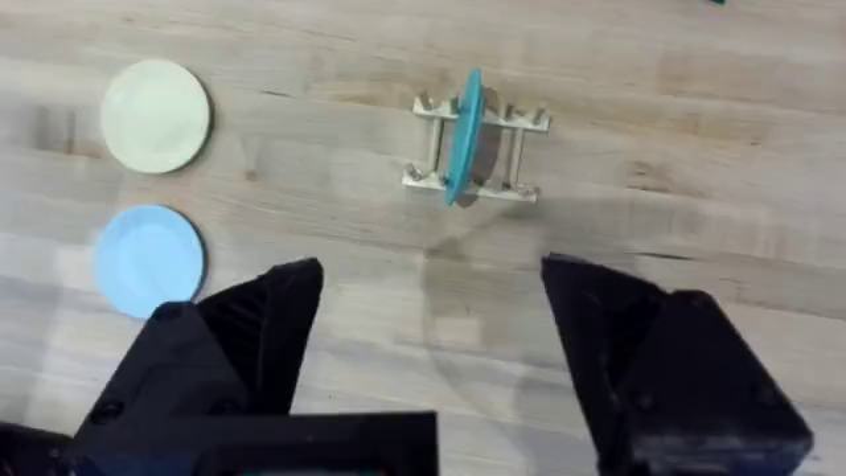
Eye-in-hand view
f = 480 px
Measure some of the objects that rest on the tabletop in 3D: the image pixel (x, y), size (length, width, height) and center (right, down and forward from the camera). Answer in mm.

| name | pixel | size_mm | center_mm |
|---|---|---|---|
| light blue plate | [471, 111] | [104, 22, 116] | [36, -78, 407] |

